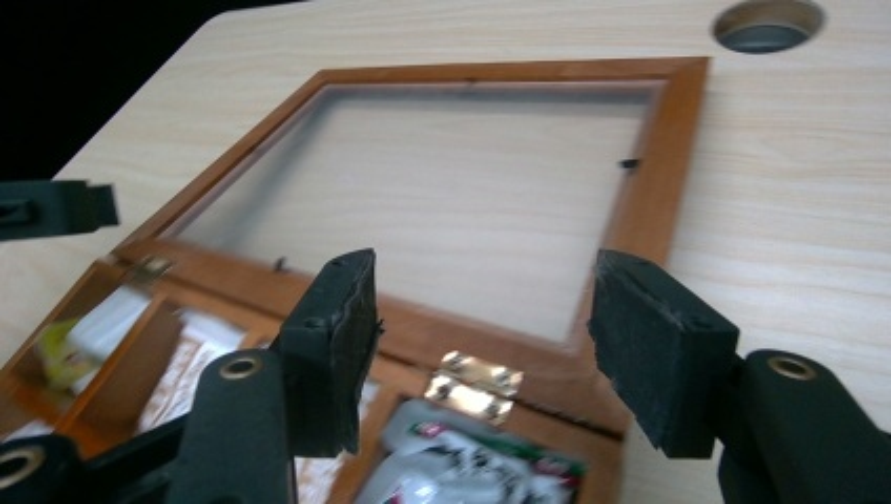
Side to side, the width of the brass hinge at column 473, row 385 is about 1.6 centimetres.
